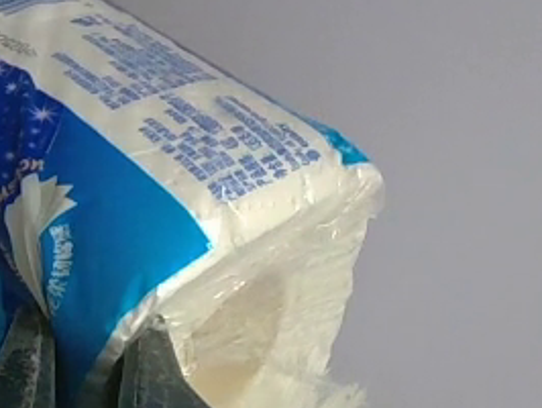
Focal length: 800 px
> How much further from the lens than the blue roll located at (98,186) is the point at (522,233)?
351 millimeters
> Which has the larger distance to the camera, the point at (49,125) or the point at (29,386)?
The point at (49,125)
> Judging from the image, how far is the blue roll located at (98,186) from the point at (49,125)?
16 millimeters
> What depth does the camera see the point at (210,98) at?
149 millimeters
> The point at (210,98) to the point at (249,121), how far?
9 millimeters
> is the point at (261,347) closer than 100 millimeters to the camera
Nope
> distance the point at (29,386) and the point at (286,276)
59 millimeters
